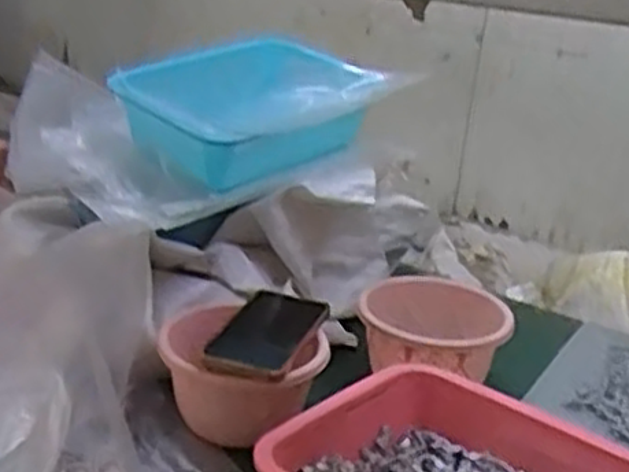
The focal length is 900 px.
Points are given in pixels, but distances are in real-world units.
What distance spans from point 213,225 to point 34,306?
0.834ft

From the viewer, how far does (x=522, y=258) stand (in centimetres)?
190.6

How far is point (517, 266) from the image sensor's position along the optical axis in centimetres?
188.3

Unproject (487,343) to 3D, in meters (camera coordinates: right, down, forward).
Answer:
(0.156, 0.097, 0.821)

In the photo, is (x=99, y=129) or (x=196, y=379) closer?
(x=196, y=379)

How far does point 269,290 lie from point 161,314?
122mm

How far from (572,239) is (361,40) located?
2.113 feet

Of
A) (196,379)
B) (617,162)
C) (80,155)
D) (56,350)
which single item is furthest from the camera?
(617,162)

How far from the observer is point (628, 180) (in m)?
1.83

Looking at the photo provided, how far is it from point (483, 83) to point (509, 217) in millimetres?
298

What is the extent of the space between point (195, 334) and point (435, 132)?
1255mm

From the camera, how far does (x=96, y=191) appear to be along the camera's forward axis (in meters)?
0.84

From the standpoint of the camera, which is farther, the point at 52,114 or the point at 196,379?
the point at 52,114

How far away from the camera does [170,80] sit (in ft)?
3.06

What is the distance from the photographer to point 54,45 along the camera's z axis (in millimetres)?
2502

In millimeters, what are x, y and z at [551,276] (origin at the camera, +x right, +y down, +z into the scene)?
(484, 83, 1860)

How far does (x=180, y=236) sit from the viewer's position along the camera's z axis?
837mm

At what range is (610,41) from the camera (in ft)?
5.66

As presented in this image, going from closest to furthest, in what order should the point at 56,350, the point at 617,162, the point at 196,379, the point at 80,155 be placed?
the point at 56,350 < the point at 196,379 < the point at 80,155 < the point at 617,162

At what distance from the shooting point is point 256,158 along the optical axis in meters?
0.86

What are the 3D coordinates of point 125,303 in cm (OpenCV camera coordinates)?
(-14.6, 5.3, 68.9)

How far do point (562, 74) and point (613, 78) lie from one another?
9.4cm

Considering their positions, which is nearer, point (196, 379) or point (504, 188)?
point (196, 379)
